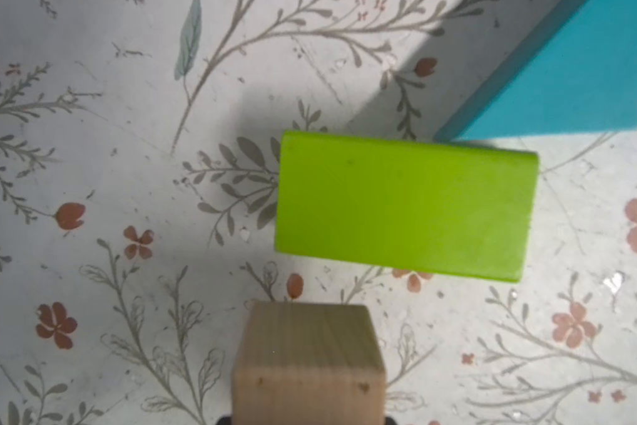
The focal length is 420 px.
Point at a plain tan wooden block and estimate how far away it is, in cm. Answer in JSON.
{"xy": [310, 376], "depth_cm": 7.9}
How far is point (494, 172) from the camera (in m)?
0.095
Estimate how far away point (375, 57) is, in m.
0.122
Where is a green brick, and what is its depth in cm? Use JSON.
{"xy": [413, 206], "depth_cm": 9.8}
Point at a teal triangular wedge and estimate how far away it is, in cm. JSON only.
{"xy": [568, 83], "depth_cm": 9.1}
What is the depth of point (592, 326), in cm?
12.4
